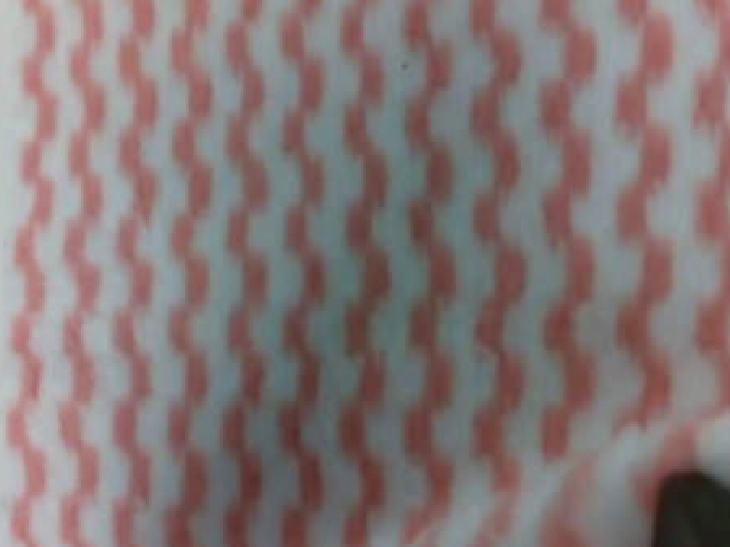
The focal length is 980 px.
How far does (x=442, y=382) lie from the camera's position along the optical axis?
19.8 cm

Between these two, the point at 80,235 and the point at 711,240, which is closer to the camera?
the point at 711,240

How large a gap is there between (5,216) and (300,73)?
82mm

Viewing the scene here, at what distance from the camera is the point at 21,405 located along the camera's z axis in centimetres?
22.9

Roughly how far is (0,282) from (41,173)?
2.8 centimetres

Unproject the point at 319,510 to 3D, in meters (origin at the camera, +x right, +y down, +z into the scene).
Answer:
(-0.009, 0.049, 0.203)

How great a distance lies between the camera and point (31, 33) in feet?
0.792

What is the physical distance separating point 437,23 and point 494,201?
0.039m

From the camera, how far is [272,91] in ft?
0.711

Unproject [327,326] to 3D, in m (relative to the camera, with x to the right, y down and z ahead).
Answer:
(-0.008, 0.011, 0.207)

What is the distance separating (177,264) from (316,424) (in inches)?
1.91

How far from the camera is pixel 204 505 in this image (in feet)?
0.692

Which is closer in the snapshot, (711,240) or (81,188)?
(711,240)

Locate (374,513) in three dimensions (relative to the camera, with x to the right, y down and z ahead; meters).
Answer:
(0.002, 0.049, 0.198)

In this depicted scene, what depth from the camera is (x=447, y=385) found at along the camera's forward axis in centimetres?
19.7

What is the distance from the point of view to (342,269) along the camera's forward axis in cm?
20.8

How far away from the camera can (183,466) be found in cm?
21.3

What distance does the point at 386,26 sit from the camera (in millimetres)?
211

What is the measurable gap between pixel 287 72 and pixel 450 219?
49mm
